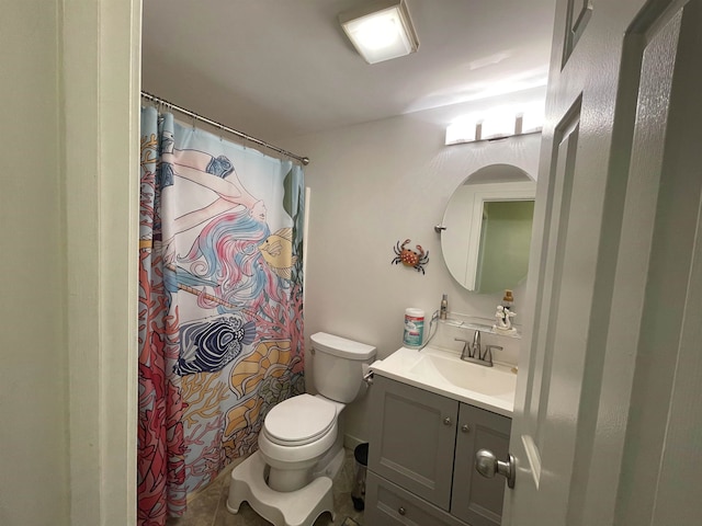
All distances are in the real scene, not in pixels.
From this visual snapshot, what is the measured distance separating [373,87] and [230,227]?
1.08m

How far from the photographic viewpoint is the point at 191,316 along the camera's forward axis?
4.91ft

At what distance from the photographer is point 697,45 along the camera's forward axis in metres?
0.22

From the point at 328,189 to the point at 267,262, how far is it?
69cm

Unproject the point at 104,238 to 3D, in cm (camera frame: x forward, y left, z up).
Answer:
(42, 37, 4)

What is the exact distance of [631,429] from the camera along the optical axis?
10.3 inches

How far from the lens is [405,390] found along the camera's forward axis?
4.18 feet

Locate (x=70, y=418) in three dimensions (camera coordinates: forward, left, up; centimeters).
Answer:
(42, 41, -23)

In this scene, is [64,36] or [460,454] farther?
[460,454]

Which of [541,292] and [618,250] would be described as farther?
[541,292]

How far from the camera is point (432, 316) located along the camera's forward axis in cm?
169

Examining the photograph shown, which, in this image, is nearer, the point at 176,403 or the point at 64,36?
the point at 64,36

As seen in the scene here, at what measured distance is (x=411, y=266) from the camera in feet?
5.74

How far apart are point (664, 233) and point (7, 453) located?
80 cm

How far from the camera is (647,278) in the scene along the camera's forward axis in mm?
258

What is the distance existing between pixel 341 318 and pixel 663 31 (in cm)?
190

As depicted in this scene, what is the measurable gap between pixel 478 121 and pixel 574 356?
150 cm

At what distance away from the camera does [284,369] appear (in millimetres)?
2021

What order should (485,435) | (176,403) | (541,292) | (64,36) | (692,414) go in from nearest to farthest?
(692,414) → (64,36) → (541,292) → (485,435) → (176,403)

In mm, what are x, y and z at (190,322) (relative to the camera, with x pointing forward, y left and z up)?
(1492, 852, -317)

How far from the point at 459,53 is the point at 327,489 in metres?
2.17

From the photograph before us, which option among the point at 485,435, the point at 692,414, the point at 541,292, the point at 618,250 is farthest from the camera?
the point at 485,435

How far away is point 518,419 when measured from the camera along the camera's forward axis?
27.1 inches
